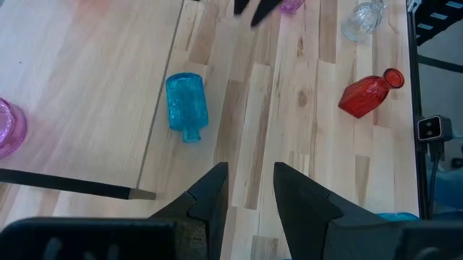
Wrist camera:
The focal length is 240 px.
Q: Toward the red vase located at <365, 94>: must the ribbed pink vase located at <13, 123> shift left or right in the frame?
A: Right.
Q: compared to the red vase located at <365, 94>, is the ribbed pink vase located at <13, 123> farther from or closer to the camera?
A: Closer.
